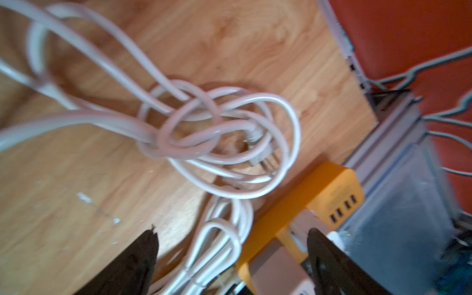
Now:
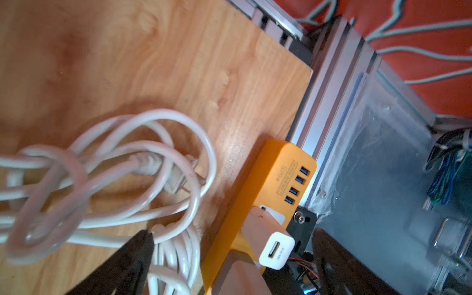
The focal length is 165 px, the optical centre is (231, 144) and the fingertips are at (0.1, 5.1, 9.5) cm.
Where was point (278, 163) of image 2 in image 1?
[337, 182]
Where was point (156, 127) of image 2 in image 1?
[266, 108]
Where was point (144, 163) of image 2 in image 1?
[256, 129]
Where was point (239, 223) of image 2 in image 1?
[288, 218]
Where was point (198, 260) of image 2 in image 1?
[248, 231]
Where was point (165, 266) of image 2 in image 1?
[225, 220]
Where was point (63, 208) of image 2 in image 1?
[204, 134]
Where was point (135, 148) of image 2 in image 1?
[249, 115]
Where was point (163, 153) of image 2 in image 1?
[268, 128]
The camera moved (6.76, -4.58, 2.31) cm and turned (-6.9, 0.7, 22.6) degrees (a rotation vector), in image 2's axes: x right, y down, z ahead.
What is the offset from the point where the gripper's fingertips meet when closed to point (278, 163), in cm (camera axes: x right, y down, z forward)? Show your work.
Same point in image 1: (337, 182)
Lens distortion: small
Corrected for the turn = (337, 182) rotated by (6.9, -0.7, -22.6) degrees = (336, 119)
Shift in x = 336 − 278 = 58 px
Pixels from centre = 336 − 231 = 105 px
Depth = (focal length × move right − pixels from centre × move ahead) ÷ shift = (165 × 6.76 − 105 × 2.31) ÷ 58 = (1115.4 − 242.55) ÷ 58 = 872.85 ÷ 58 = 15.0 cm
Right of the camera = (x − centre x) × depth ÷ focal length = (278 − 231) × 15.0 ÷ 165 = 4.3 cm
Down from the camera = (y − centre y) × depth ÷ focal length = (163 − 144) × 15.0 ÷ 165 = 1.7 cm
Offset = (right, down, depth) − fingertips = (4.3, 1.7, 15.0) − (0.1, 5.1, 9.5) = (4.2, -3.4, 5.5) cm
Is that point where the fingertips would close? no
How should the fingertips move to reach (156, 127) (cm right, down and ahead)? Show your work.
Same point in image 1: (266, 108)
Lens distortion: small
Corrected for the turn = (266, 108) rotated by (6.9, -0.7, -22.6) degrees = (244, 76)
Shift in x = 244 − 156 = 88 px
Pixels from centre = 244 − 231 = 13 px
Depth = (focal length × move right − pixels from centre × move ahead) ÷ shift = (165 × 6.76 − 13 × 2.31) ÷ 88 = (1115.4 − 30.03) ÷ 88 = 1085.37 ÷ 88 = 12.3 cm
Right of the camera = (x − centre x) × depth ÷ focal length = (156 − 231) × 12.3 ÷ 165 = -5.6 cm
Down from the camera = (y − centre y) × depth ÷ focal length = (127 − 144) × 12.3 ÷ 165 = -1.3 cm
Offset = (right, down, depth) − fingertips = (-5.6, -1.3, 12.3) − (0.1, 5.1, 9.5) = (-5.7, -6.4, 2.8) cm
Is that point where the fingertips would close? no
